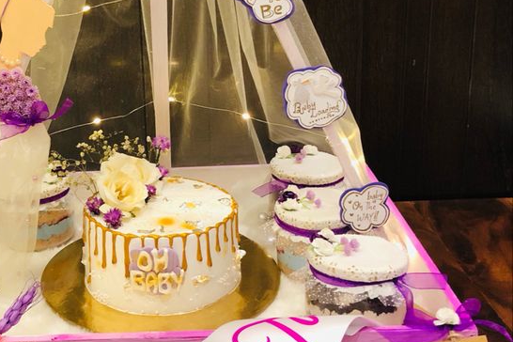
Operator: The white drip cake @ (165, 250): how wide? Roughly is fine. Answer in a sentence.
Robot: The white drip cake @ (165, 250) is approximately 0.15 metres in width.
